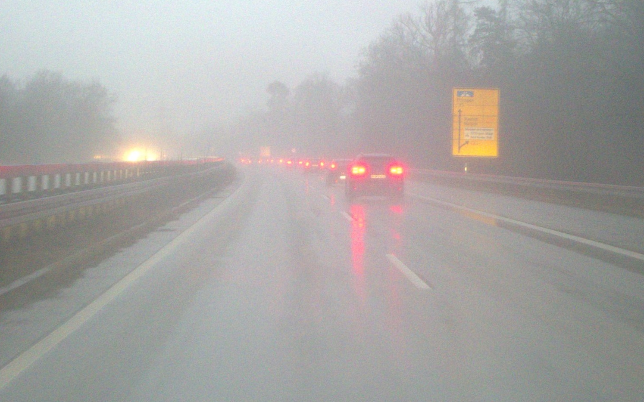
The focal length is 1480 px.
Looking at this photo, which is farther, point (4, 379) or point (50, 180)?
point (50, 180)

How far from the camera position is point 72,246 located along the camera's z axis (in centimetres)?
2141

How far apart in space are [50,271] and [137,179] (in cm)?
2132

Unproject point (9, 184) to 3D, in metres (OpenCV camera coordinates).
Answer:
(-4.41, -0.23, 20.80)

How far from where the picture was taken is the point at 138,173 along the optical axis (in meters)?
38.2

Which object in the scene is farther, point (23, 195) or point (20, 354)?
point (23, 195)

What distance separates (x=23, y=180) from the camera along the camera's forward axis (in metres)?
22.1

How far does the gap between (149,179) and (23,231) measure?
753 inches

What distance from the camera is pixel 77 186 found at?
2737 cm

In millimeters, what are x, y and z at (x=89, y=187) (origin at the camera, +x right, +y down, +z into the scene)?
(-4585, -266, 29009)

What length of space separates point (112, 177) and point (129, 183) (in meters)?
3.38

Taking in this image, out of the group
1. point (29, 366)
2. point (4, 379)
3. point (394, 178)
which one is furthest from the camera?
point (394, 178)

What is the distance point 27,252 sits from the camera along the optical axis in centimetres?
2025

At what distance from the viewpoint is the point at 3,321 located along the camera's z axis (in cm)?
1356

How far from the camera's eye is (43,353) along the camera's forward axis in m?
11.3

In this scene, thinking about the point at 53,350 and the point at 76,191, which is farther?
the point at 76,191

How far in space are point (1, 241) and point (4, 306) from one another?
270 inches

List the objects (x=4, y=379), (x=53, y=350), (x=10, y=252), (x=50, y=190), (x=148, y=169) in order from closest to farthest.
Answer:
(x=4, y=379) < (x=53, y=350) < (x=10, y=252) < (x=50, y=190) < (x=148, y=169)

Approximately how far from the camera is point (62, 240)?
70.7 ft

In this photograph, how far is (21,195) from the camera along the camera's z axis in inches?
868

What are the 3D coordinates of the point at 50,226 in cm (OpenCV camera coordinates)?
(-456, 42, 2476)

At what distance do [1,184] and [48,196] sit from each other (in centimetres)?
418

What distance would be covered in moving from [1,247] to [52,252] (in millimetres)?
1187
